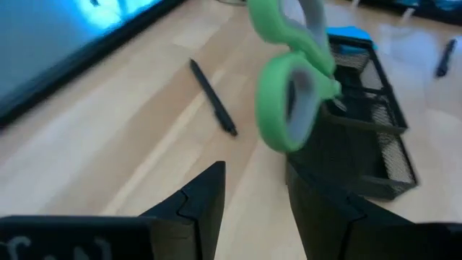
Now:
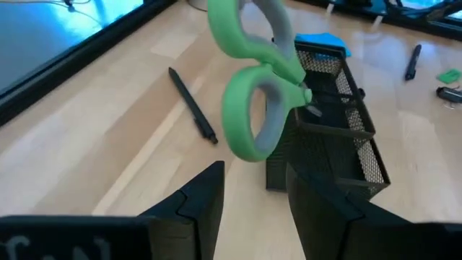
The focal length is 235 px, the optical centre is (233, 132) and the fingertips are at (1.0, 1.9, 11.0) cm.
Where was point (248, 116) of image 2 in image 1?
[282, 104]
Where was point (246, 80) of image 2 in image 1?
[280, 67]
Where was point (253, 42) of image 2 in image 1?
[289, 28]
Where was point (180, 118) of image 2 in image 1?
[200, 110]
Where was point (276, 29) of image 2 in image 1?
[309, 16]
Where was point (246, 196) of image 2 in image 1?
[265, 192]
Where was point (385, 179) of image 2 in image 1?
[412, 178]
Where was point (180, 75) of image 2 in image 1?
[201, 67]
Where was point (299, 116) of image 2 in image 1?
[327, 109]
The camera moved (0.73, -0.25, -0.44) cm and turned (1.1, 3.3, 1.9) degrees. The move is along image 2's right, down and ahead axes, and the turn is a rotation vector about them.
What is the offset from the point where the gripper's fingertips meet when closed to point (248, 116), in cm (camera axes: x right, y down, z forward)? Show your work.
In image 1: (282, 104)
Lens distortion: small
Without the rotation = (282, 104) rotated by (-1.1, -3.3, -1.9) degrees = (267, 107)
Disparity in x = 267 - 248 = 19 px
Pixels from centre = 267 - 233 = 34 px
Depth = (focal length · move right - pixels from centre · move ahead) / disparity = (235 · 0.73 - 34 · (-0.44)) / 19 = (171.55 - (-14.96)) / 19 = 186.51 / 19 = 9.8 cm
Right of the camera = (x - centre x) · depth / focal length = (248 - 233) · 9.8 / 235 = 0.6 cm
Down from the camera = (y - centre y) · depth / focal length = (116 - 132) · 9.8 / 235 = -0.7 cm
From the fingertips = (right, down, depth) - fingertips = (0.6, -0.7, 9.8) - (1.0, 1.9, 11.0) = (-0.4, -2.6, -1.2) cm
Is that point where the fingertips would close? no
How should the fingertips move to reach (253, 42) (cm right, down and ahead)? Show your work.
In image 1: (289, 28)
Lens distortion: small
Without the rotation = (289, 28) rotated by (-1.1, -3.3, -1.9) degrees = (271, 33)
Disparity in x = 271 - 253 = 18 px
Pixels from centre = 271 - 233 = 38 px
Depth = (focal length · move right - pixels from centre · move ahead) / disparity = (235 · 0.73 - 38 · (-0.44)) / 18 = (171.55 - (-16.72)) / 18 = 188.27 / 18 = 10.5 cm
Right of the camera = (x - centre x) · depth / focal length = (253 - 233) · 10.5 / 235 = 0.9 cm
Down from the camera = (y - centre y) · depth / focal length = (42 - 132) · 10.5 / 235 = -4.0 cm
From the fingertips = (right, down, depth) - fingertips = (0.9, -4.0, 10.5) - (1.0, 1.9, 11.0) = (-0.1, -5.9, -0.5) cm
Is that point where the fingertips would close? no
